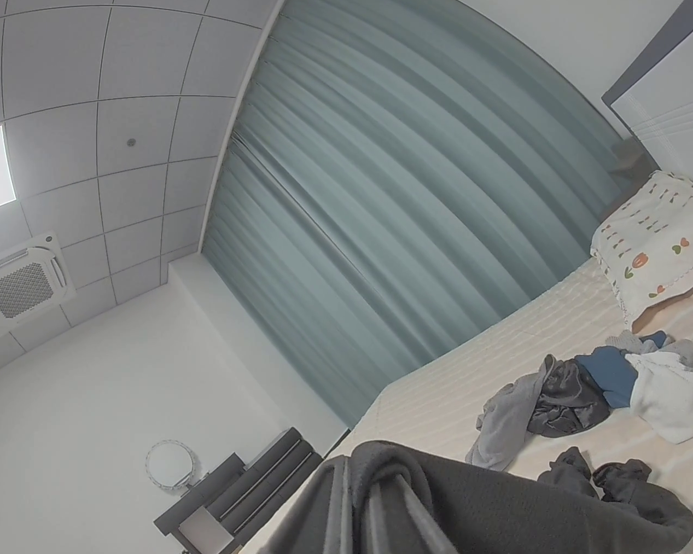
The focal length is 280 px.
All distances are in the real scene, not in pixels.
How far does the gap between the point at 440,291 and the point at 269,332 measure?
2093 millimetres

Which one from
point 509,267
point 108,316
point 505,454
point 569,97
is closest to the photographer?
point 505,454

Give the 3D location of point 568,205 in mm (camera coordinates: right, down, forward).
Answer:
(1105, -387, 1190)

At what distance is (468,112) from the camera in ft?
4.37

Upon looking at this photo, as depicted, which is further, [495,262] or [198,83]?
[198,83]

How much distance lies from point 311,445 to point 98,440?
221.7 cm

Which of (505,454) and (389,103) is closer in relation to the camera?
(505,454)

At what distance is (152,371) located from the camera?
2.61m

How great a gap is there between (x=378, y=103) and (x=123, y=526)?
3986mm

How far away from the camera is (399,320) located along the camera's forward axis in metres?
2.01

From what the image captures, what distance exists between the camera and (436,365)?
1476mm

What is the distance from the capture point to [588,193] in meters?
1.12

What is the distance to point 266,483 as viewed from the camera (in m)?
2.20

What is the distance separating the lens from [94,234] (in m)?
1.96

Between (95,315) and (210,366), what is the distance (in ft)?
4.97

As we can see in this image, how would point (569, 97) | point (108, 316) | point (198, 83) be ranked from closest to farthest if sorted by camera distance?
point (569, 97) → point (198, 83) → point (108, 316)

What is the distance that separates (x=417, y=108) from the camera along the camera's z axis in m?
1.47

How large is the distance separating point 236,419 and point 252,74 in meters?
3.31

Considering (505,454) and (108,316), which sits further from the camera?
(108,316)

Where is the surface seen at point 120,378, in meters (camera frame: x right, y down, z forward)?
(-2.423, 1.006, 2.389)

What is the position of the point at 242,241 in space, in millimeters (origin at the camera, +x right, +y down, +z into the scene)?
(-1069, -372, 2824)

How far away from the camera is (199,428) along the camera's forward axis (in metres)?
2.50

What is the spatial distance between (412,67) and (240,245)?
223.3 centimetres
